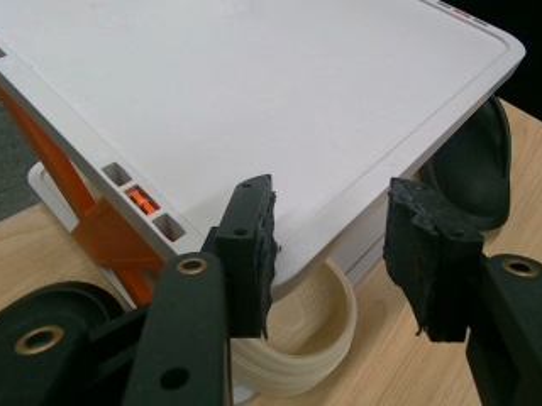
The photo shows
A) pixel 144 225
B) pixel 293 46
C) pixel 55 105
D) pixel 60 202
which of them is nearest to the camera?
pixel 144 225

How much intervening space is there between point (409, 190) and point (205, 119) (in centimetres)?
9.0

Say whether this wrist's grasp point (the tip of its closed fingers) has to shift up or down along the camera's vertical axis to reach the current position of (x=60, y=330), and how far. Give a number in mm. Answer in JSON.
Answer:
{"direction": "down", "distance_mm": 18}

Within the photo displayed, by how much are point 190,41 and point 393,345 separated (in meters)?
0.240

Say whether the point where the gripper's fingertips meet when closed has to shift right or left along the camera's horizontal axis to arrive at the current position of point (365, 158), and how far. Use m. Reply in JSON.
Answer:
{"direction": "right", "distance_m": 0.021}

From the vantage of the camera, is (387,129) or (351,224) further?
(387,129)

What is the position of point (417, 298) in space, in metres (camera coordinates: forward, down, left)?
(0.082, 0.022, -0.034)

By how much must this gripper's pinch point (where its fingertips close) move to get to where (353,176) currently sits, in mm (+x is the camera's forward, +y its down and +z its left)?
(26, -12, -14)

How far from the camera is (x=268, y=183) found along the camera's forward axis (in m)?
0.098

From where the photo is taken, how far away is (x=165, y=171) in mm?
124

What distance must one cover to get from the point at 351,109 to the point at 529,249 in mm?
281

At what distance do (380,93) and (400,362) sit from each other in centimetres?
19.1

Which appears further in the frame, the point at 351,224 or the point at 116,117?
the point at 116,117

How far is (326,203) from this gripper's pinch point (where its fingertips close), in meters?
0.012

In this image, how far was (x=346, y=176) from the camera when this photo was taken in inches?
5.36

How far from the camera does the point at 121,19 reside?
187mm

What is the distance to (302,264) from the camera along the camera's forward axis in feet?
0.328

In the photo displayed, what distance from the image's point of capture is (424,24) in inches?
8.85

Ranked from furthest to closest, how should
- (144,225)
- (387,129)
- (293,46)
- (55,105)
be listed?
1. (293,46)
2. (387,129)
3. (55,105)
4. (144,225)

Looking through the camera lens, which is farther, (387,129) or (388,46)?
(388,46)

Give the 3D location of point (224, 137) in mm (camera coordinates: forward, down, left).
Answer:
(144, -25, 18)

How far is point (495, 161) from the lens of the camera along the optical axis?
0.370 meters

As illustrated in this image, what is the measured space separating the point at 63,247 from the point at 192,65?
0.634 ft

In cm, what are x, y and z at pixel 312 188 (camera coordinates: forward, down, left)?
(13.0, -0.5, -1.5)

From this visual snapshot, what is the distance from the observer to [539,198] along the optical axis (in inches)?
14.89

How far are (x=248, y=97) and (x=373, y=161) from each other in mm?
63

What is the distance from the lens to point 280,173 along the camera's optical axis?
0.134 metres
